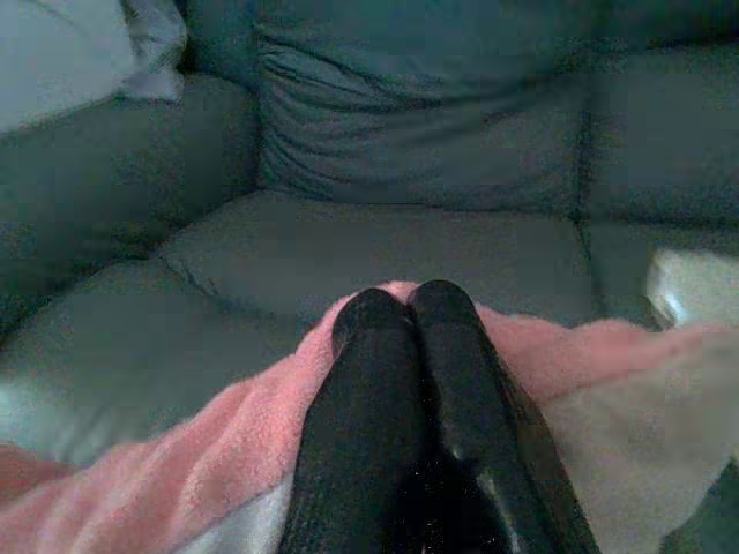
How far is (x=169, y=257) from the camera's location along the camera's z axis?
0.56 meters

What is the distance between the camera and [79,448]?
348 millimetres

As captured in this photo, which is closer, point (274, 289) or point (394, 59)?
point (274, 289)

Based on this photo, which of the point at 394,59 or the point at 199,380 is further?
the point at 394,59

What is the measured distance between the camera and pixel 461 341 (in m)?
0.07

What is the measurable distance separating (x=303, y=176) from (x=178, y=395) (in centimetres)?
42.2

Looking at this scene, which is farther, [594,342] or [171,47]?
[171,47]

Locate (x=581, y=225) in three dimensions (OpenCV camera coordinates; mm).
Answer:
(280, -61, 615)

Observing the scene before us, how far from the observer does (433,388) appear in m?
0.06

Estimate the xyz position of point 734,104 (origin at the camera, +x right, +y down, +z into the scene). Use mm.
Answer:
(445, -204, 565)

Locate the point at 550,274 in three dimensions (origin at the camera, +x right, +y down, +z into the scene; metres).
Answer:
(0.193, 0.002, 0.498)

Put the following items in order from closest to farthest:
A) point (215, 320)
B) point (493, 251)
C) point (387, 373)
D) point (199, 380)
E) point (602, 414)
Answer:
point (387, 373) < point (602, 414) < point (199, 380) < point (215, 320) < point (493, 251)

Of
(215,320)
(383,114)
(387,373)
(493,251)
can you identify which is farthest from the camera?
(383,114)

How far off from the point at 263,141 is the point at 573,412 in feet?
2.45

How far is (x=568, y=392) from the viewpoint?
0.08 metres

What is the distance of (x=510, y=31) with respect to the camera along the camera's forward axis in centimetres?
60.3

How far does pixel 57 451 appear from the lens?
0.35 m

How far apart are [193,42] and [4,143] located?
414 millimetres

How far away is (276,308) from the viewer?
1.614 ft

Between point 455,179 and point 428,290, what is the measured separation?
0.58m

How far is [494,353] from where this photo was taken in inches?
2.78

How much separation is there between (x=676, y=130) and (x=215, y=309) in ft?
1.97

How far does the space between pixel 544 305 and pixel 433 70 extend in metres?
0.36
